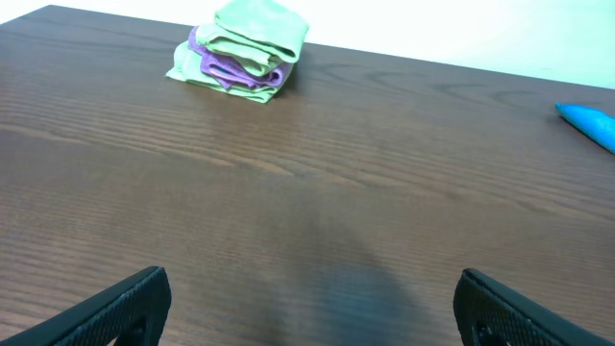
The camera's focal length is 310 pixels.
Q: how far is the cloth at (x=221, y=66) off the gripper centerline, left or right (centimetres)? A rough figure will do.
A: left 11
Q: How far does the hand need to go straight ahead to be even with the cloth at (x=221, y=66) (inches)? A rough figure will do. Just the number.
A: 13
